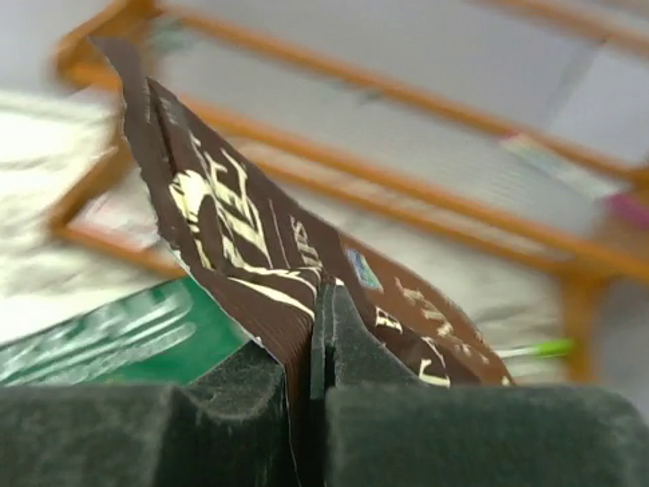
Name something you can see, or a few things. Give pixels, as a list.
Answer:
- dark brown packet [248, 253]

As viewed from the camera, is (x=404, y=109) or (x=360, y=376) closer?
(x=360, y=376)

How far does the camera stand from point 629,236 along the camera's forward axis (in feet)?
1.341

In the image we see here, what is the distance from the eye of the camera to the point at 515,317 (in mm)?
529

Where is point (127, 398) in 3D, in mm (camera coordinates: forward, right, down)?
(35, -13, 10)

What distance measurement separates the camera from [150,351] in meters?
0.378

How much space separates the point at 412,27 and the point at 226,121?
27.4 centimetres

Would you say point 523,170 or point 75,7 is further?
point 75,7

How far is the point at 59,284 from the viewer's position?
0.450 metres

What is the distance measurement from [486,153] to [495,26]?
0.197 m

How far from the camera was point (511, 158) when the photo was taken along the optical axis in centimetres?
45.4

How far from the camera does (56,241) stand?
1.570ft

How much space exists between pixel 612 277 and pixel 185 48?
1.412ft

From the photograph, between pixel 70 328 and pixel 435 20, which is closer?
pixel 70 328

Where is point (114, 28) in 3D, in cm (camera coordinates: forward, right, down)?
(41.7, -16.7, -17.1)

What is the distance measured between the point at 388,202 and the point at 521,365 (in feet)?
0.724

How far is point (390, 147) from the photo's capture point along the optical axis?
43.8 cm

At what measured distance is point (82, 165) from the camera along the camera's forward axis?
54.9 cm
